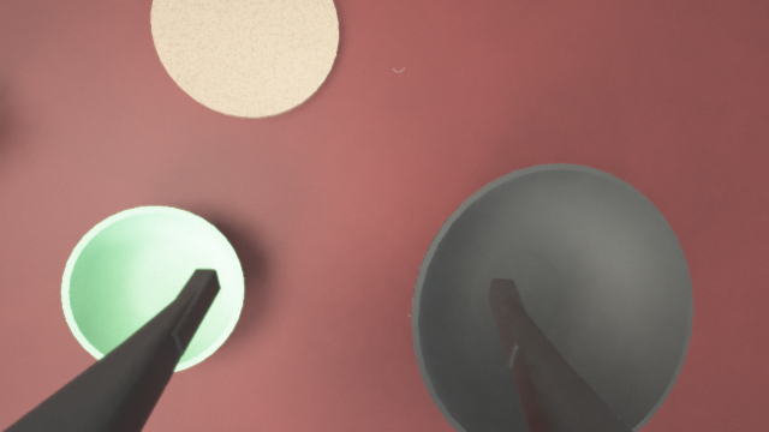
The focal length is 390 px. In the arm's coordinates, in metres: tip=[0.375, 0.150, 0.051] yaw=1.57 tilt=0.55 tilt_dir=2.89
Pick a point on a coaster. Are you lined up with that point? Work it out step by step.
Coaster: at (246, 52)
Spot straight below the gripper: (343, 254)
Error right in the image ≈ -0.056 m
Error up in the image ≈ 0.108 m
Image right, in the arm's axes = (cos(yaw), sin(yaw)) = (cos(1.57), sin(1.57)) = (0.001, 1.000)
Image up, in the arm's axes = (-sin(yaw), cos(yaw)) = (-1.000, 0.001)
Move = error right × image right + error up × image up = -0.056 × (0.001, 1.000) + 0.108 × (-1.000, 0.001) = (-0.108, -0.056) m
Goal = tip + move = (0.375, 0.150) + (-0.108, -0.056) = (0.267, 0.094) m
Distance to move = √((-0.108)² + (-0.056)²) = 0.122 m
Lined up (within 0.02 m)? 0.122 ≥ 0.02, so no
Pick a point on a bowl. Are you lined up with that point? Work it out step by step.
Bowl: at (147, 279)
Spot straight below the gripper: (343, 254)
Error right in the image ≈ -0.102 m
Error up in the image ≈ -0.015 m
Image right, in the arm's axes = (cos(yaw), sin(yaw)) = (cos(1.57), sin(1.57)) = (0.001, 1.000)
Image up, in the arm's axes = (-sin(yaw), cos(yaw)) = (-1.000, 0.001)
Move = error right × image right + error up × image up = -0.102 × (0.001, 1.000) + (-0.015) × (-1.000, 0.001) = (0.015, -0.102) m
Goal = tip + move = (0.375, 0.150) + (0.015, -0.102) = (0.390, 0.048) m
Distance to move = √(0.015² + (-0.102)²) = 0.103 m
Lined up (within 0.02 m)? 0.103 ≥ 0.02, so no
